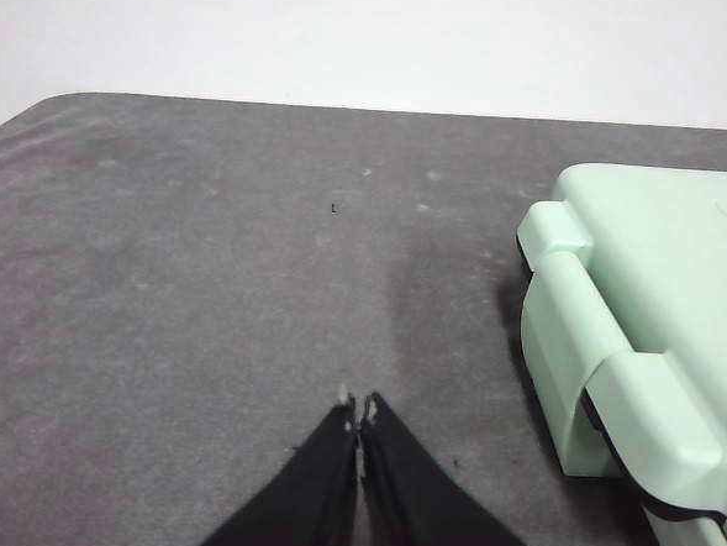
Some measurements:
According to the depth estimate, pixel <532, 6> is 64 centimetres from the camera.
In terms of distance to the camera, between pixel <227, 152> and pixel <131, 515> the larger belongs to pixel <227, 152>.
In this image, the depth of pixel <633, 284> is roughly 24 centimetres.
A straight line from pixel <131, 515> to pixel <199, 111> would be 52 centimetres long.
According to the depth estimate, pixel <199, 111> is 65 centimetres from the camera.
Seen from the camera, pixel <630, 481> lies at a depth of 18 centimetres.
